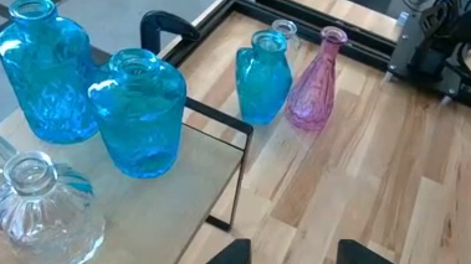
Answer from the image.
[request] Imagine someone sliding the blue vase at (44,41) over to the slim pink vase at (308,104). Right or left, in the image?
[reply] right
[request] If the robot picked up the slim pink vase at (308,104) and set it down at the small teal vase at (138,92), would the object move farther from the camera or closer to the camera?
[reply] closer
[request] For the blue vase at (44,41) to reach the slim pink vase at (308,104), which depth direction relative to the camera is needed: farther or closer?
[reply] farther
[request] in this photo, which way does the blue vase at (44,41) have to slide to end up at the small teal vase at (138,92): right or left?
[reply] right
[request] Which direction in the image, down or up, should the blue vase at (44,41) be moved toward the small teal vase at (138,92)?
[reply] down
[request] Is the small teal vase at (138,92) narrow enough to fit between the fingers when they open to 2.6 centimeters? Yes or no?
[reply] no
